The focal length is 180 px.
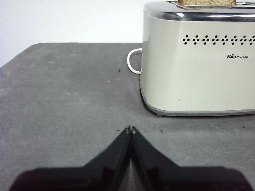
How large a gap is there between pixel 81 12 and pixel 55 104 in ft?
1.487

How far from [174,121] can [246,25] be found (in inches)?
7.26

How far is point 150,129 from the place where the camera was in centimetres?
31.5

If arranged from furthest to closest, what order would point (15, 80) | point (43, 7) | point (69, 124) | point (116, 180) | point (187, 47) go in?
point (43, 7), point (15, 80), point (69, 124), point (187, 47), point (116, 180)

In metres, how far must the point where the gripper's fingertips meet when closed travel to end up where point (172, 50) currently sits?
0.182

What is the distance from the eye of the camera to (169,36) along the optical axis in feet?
0.842

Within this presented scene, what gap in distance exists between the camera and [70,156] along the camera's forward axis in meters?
0.268

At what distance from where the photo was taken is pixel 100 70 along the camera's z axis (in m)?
0.517

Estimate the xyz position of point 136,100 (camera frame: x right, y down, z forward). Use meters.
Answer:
(0.013, 0.009, 0.392)

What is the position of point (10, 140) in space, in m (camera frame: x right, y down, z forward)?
(-0.193, 0.072, 0.293)

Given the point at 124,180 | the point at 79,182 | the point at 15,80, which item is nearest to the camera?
the point at 79,182

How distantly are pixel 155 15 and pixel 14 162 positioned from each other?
291 mm

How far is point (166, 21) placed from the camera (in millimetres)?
248

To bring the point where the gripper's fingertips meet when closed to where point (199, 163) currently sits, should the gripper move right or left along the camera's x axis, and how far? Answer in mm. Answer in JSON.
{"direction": "right", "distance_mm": 97}

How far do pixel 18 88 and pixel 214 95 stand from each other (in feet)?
1.394

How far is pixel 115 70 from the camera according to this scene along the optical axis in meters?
0.518

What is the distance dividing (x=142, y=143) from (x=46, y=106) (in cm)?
32.1

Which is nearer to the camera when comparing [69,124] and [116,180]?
[116,180]

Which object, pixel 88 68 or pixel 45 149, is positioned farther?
pixel 88 68

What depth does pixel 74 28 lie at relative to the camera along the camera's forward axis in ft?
2.335

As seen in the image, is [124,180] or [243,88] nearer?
[124,180]

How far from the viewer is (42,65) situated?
544 mm

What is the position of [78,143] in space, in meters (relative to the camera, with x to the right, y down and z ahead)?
(-0.082, 0.076, 0.288)

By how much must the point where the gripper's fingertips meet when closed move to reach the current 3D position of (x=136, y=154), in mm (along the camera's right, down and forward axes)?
(2, 2, -27)

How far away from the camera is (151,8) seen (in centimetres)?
27.2

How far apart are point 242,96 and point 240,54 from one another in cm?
7.9

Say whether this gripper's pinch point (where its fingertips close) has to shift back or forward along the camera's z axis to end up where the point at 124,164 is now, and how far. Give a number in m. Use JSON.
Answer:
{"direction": "back", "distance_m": 0.024}
